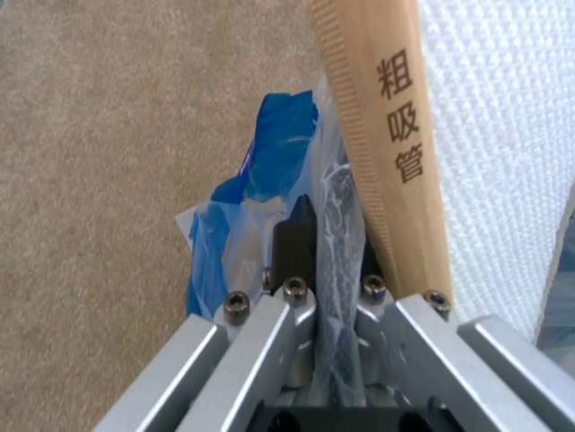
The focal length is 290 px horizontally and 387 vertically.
[request] Please determine how far apart point <355, 316> and point <51, 392> are. Answer in inches.
[reply] Estimated: 13.9 in.
[request] I'd like the distance from the camera to point <51, 392>. Answer in inches.
[reply] Maybe 11.8 in.
[request] Need depth of point <132, 327> from the camera. Answer in inches.
[reply] Around 13.3 in.
[request] For point <420, 368> and point <355, 316>, whose distance to the camera is larger?
[reply] The farther one is point <355, 316>.
[request] Estimate how far point <420, 368> lies from point <544, 245> in the physical scene. Answer in inches.
[reply] The distance is about 4.4 in.
[request] Give me the range from the camera to point <451, 194>. Answer in inches.
[reply] Roughly 4.5 in.
[request] depth of point <544, 245>
Answer in inches.
[reply] About 5.5 in from the camera.
[request] What's the distance between point <498, 125> and point <451, 194>? Answer in inches.
[reply] It comes to 1.0 in.
